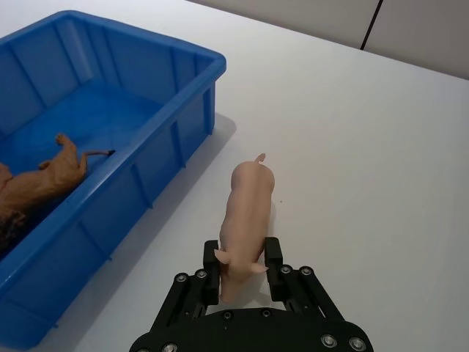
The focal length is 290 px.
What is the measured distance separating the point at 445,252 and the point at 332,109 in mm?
174

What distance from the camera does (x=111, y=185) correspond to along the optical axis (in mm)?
162

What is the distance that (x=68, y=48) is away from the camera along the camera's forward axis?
28.3 cm

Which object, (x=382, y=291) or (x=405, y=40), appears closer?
(x=382, y=291)

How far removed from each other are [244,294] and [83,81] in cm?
27.6

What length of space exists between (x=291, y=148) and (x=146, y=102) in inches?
6.14

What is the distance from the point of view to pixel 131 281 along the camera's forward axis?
7.45 inches

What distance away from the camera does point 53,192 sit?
0.649ft

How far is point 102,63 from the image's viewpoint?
29.6cm

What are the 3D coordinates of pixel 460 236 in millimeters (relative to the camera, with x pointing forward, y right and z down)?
(224, 178, 47)

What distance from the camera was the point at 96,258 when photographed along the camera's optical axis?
0.185m

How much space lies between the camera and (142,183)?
0.197m

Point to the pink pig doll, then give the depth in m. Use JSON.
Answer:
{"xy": [246, 206], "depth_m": 0.174}

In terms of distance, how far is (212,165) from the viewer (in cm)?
25.7

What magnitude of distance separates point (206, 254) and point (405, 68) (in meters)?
0.373

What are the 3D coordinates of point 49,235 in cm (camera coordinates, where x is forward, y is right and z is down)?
(13.4, -8.6, 2.8)

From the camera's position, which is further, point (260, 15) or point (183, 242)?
point (260, 15)

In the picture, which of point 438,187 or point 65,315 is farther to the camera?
point 438,187
